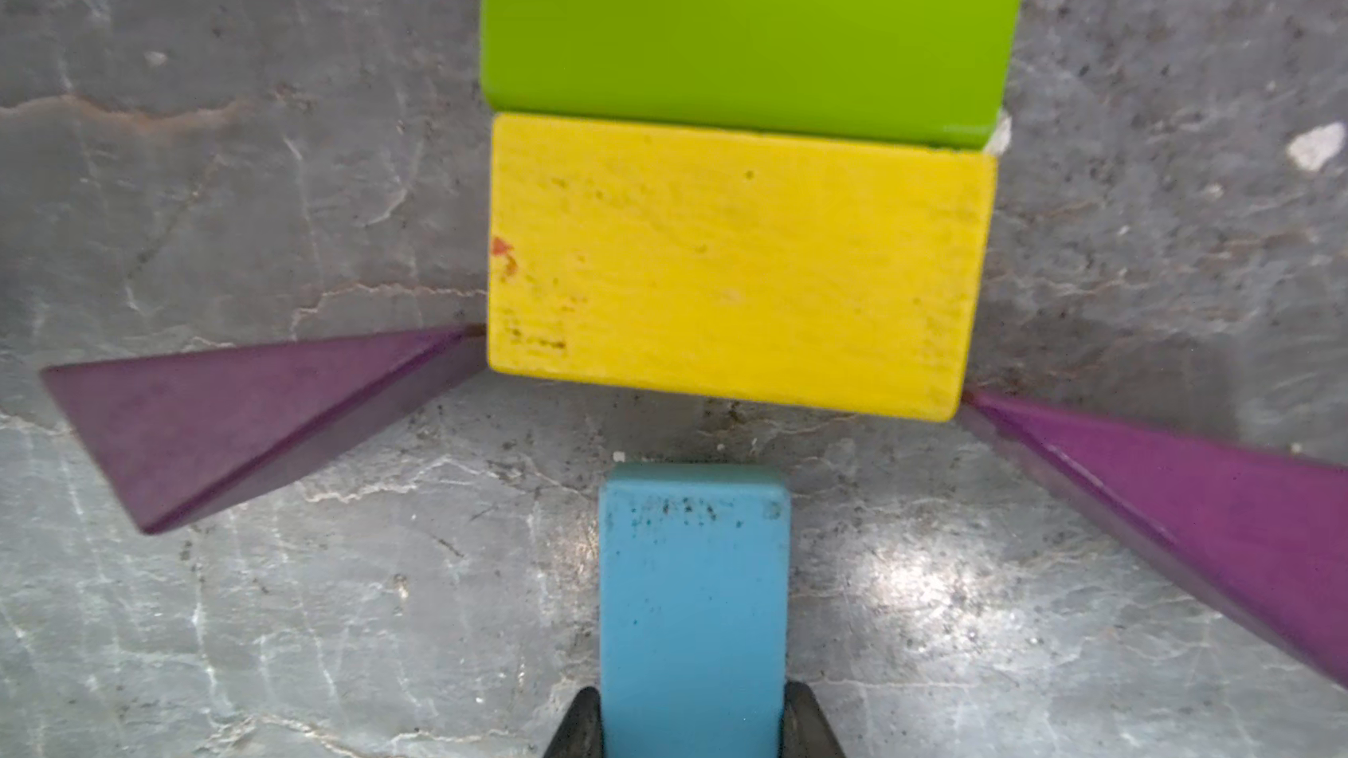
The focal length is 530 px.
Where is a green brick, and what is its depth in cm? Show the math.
Location: (748, 45)
Edges: (480, 58), (1009, 58)
Apparent size = 1009 - 480 = 529 px
Actual size ≈ 6.0 cm
Depth = focal length * actual size / apparent size = 530 * 6.0 / 529 = 6.0 cm
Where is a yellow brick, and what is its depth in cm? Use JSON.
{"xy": [738, 263], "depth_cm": 6.4}
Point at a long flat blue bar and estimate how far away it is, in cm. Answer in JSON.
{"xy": [692, 595], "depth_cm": 8.0}
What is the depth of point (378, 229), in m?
0.096
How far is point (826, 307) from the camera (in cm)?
6.4
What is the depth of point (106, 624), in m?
0.113
